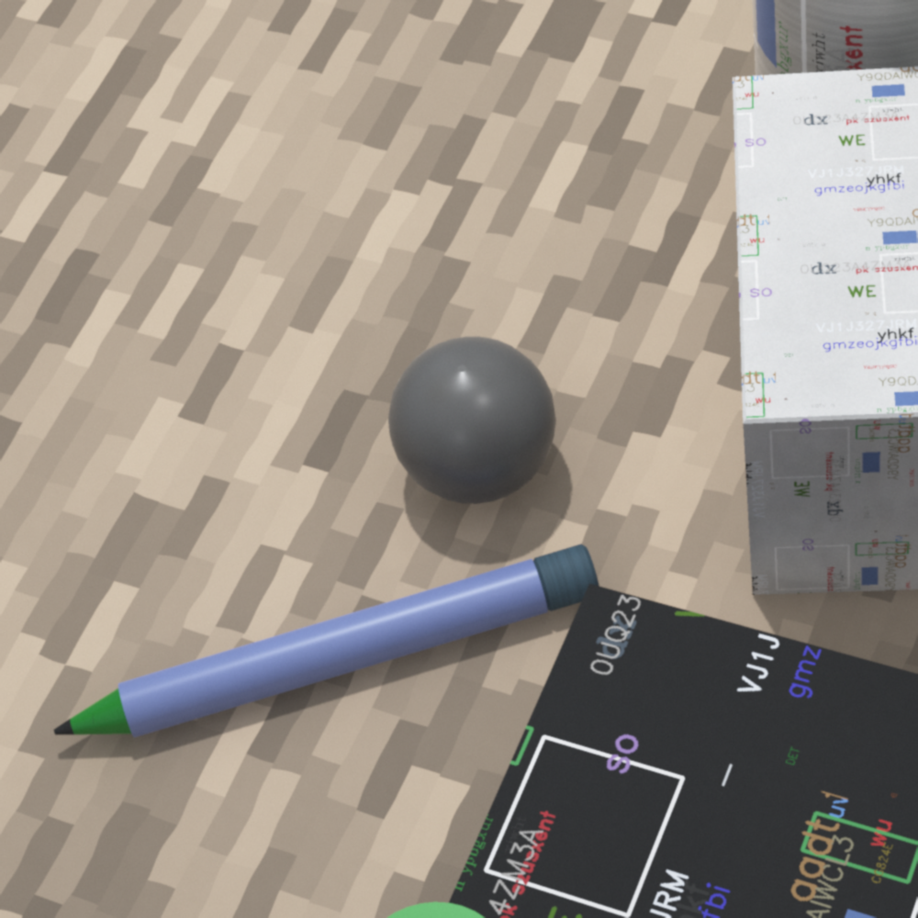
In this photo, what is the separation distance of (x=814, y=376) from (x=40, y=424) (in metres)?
0.24

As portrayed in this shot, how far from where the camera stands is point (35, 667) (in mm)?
690

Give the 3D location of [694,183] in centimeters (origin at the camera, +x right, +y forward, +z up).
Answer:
(7.0, 76.3, 8.2)

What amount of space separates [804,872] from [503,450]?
14.1 cm

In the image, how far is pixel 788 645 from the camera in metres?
0.64

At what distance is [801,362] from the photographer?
622 mm

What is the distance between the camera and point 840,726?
2.044 feet

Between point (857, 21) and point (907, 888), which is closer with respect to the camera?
point (907, 888)

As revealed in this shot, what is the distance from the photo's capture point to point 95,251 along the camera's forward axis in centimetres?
77.6

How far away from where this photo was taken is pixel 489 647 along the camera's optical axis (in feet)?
2.22

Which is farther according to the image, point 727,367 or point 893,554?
point 727,367

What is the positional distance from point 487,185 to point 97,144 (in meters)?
0.13

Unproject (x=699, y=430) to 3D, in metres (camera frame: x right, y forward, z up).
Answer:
(0.067, 0.709, 0.008)

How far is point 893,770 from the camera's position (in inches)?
24.18

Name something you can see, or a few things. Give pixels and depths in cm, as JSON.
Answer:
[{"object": "marker", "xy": [340, 645], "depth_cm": 66.6}]

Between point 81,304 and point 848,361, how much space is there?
0.25 meters

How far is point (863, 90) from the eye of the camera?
0.67 metres

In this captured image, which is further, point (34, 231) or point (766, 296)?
point (34, 231)
